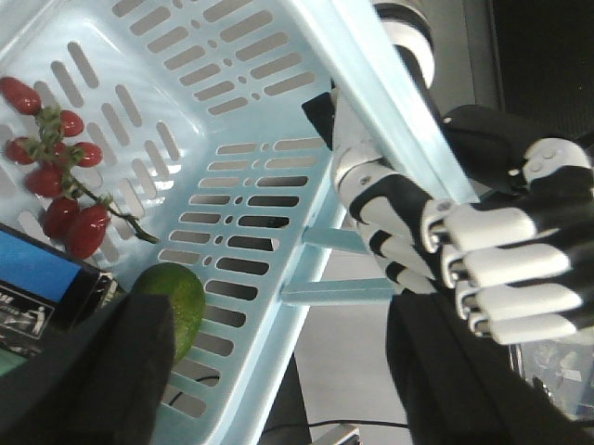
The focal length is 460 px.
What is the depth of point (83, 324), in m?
0.093
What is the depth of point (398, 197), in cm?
18.8
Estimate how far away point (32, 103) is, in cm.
31.9
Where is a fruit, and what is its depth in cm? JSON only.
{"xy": [174, 280], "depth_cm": 33.7}
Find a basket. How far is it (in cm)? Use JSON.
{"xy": [188, 90], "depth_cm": 40.0}
